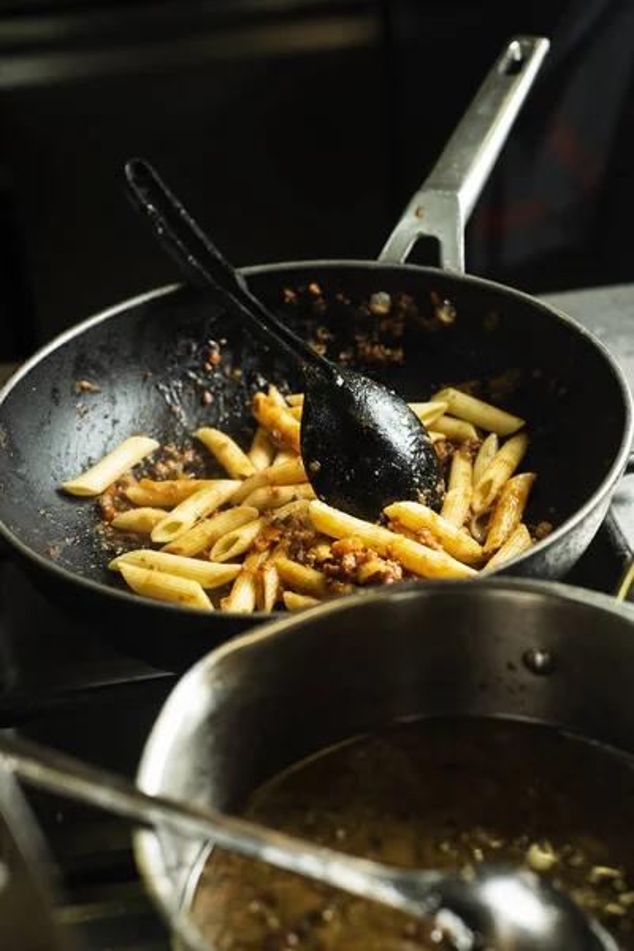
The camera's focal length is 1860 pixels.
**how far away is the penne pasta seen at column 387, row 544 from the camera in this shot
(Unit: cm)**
about 91.7 centimeters

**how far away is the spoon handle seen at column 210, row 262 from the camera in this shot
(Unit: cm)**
about 101.4 centimeters

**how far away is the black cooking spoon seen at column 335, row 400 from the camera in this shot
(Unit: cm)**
about 97.2 centimeters

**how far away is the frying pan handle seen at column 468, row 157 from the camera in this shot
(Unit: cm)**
about 105.4 centimeters

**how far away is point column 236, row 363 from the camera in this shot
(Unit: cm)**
about 108.0 centimeters

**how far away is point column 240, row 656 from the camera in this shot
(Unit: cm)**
about 70.3 centimeters

